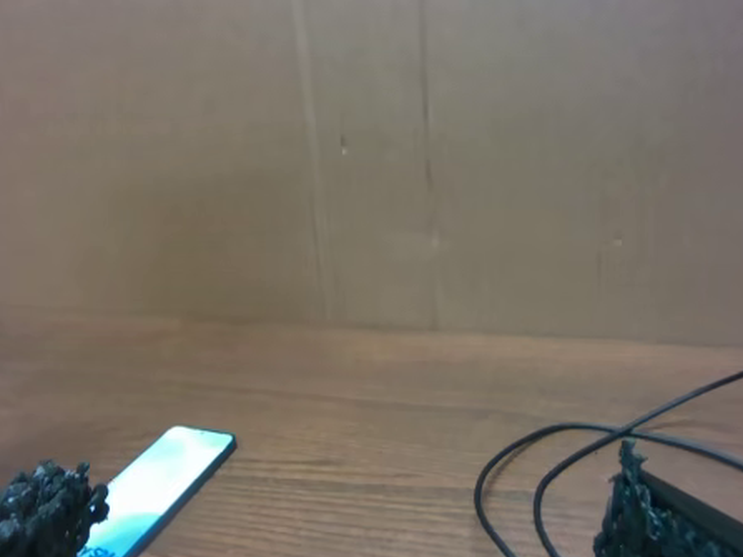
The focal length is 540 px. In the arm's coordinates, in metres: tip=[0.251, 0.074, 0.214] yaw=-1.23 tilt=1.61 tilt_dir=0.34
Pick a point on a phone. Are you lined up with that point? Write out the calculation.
Phone: pixel (165, 476)
Spot straight below the gripper: below the image
Offset right in the image ≈ -0.183 m
Offset up in the image ≈ 0.281 m
Image right, in the arm's axes = (cos(yaw), sin(yaw)) = (cos(-1.23), sin(-1.23)) = (0.334, -0.942)
Image up, in the arm's axes = (-sin(yaw), cos(yaw)) = (0.942, 0.334)
Move = offset right * image right + offset up * image up = -0.183 * (0.334, -0.942) + 0.281 * (0.942, 0.334) = (0.204, 0.266) m
New position = tip + move = (0.251, 0.074) + (0.204, 0.266) = (0.455, 0.340) m
Distance to move = sqrt(0.204^2 + 0.266^2) = 0.335 m
Lined up (within 0.02 m)? 0.335 >= 0.02, so no
